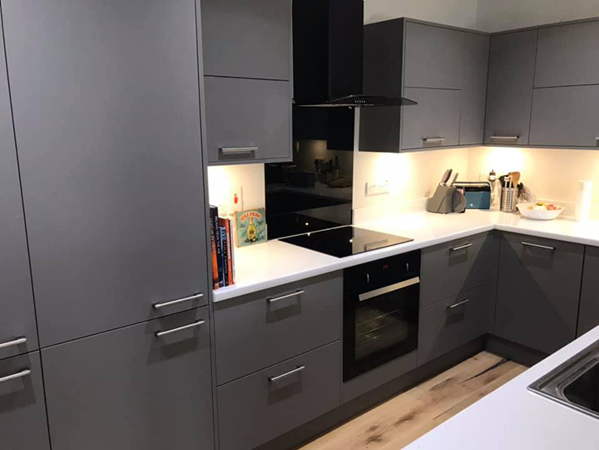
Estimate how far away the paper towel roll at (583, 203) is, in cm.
327.5
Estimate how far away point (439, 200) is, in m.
3.637
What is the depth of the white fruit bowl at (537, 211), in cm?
332.8
